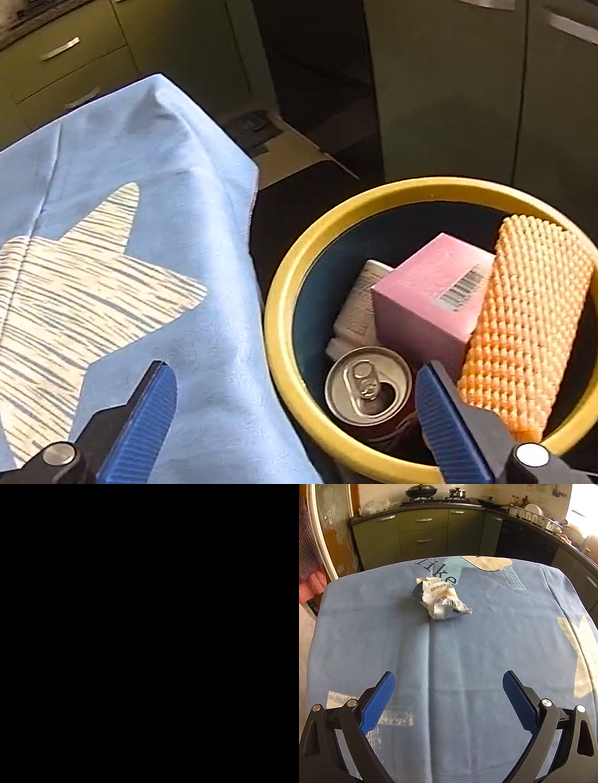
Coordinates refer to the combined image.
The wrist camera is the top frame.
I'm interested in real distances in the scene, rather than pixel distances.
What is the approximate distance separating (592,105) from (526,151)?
17.0 centimetres

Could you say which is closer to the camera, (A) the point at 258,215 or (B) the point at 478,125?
(B) the point at 478,125

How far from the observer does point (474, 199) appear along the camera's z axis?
1.046 ft

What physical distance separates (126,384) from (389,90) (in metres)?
0.857

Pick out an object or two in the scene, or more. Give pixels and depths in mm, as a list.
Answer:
- pink box (430, 297): 256 mm
- drink can (366, 382): 259 mm
- yellow-rimmed bin (444, 195): 327 mm
- orange bumpy sponge (525, 321): 206 mm

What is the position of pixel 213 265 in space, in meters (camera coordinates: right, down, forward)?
(-0.049, 0.014, 0.249)

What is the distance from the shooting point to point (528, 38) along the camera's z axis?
0.498 metres

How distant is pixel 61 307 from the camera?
0.815 ft

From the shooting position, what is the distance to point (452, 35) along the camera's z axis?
2.071 feet

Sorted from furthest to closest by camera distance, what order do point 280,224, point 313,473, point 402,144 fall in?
1. point 280,224
2. point 402,144
3. point 313,473

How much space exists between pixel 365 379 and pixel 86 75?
1.537 metres

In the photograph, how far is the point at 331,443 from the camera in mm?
204

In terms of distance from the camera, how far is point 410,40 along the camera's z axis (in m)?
0.737

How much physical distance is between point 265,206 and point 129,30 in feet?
2.710

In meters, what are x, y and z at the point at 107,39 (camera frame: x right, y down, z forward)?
(-0.680, -0.737, 1.324)

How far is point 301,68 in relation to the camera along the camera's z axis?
122.1cm

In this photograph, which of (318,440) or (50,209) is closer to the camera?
(318,440)

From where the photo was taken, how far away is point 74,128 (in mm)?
400
